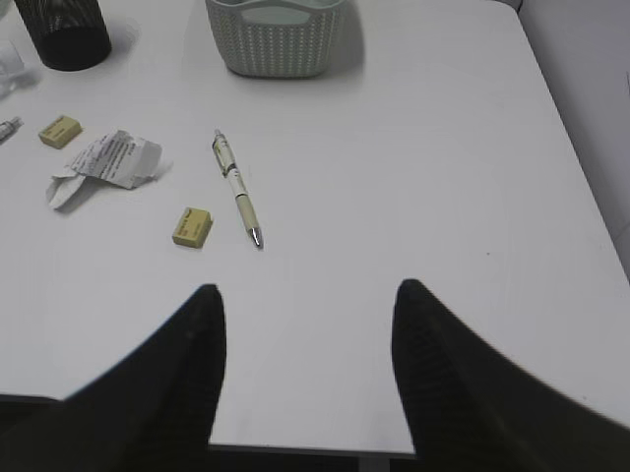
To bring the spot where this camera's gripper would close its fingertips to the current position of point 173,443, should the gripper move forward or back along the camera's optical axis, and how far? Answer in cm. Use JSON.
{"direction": "back", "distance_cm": 4.3}

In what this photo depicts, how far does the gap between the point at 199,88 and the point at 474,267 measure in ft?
1.121

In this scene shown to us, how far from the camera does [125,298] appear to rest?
1.216 feet

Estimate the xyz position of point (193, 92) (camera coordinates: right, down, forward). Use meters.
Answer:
(-0.133, -0.135, 0.523)

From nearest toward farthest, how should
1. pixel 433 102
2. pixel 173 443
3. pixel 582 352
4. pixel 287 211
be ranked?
pixel 173 443
pixel 582 352
pixel 287 211
pixel 433 102

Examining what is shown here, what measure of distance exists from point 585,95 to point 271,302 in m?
0.409

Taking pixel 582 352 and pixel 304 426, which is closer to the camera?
pixel 304 426

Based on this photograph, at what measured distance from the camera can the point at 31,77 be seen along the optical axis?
1.726 ft

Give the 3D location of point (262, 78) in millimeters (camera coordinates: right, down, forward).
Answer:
(-61, -158, 545)

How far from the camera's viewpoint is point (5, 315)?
0.359 meters

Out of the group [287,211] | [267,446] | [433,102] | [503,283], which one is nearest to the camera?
[267,446]

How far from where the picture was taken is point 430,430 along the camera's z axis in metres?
0.094

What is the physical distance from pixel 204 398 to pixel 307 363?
0.256 meters

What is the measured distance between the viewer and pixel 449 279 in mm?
394

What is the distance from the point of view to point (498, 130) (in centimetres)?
50.9

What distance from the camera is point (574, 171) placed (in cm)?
47.7

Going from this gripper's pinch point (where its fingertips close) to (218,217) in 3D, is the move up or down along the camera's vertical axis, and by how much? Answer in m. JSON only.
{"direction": "up", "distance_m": 0.026}

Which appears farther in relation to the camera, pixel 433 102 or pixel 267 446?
pixel 433 102

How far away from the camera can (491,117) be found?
20.53 inches

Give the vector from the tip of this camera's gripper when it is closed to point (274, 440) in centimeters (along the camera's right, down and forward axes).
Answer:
(-2.6, 11.8, 19.3)

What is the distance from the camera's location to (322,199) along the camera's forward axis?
44.0 centimetres

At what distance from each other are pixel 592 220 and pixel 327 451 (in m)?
0.310

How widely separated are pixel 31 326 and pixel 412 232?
30.6 centimetres

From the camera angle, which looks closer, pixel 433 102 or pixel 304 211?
pixel 304 211

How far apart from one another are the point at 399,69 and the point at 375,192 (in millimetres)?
196

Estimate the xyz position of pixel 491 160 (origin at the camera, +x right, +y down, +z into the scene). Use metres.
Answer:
(0.173, -0.057, 0.480)

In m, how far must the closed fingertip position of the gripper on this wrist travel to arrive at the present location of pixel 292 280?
0.267
